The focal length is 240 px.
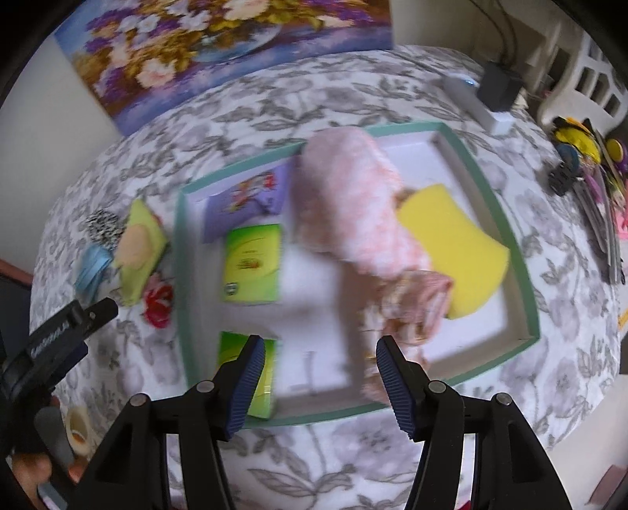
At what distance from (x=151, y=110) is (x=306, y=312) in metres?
0.516

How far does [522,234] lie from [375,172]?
0.187m

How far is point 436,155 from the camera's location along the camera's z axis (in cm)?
21.6

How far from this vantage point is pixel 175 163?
275 mm

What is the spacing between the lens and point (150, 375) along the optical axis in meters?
0.203

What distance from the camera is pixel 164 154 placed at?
0.271 m

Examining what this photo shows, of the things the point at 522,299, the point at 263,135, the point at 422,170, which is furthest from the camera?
the point at 263,135

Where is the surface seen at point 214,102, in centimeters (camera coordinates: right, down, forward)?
(-17.5, -29.6, 30.5)

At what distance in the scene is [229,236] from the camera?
7.76 inches

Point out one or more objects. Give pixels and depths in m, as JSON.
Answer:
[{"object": "pink floral cloth", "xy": [408, 302], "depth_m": 0.131}, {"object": "teal tray", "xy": [522, 283], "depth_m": 0.153}]

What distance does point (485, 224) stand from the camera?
0.609 ft

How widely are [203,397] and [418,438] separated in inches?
2.86

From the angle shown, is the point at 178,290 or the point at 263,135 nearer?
the point at 178,290

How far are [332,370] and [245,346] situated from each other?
0.326ft

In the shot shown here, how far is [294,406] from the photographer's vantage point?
0.177 m

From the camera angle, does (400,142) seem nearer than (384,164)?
No

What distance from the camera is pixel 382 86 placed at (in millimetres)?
258

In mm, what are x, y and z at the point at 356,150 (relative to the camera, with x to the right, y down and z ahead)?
(25, -82, 141)
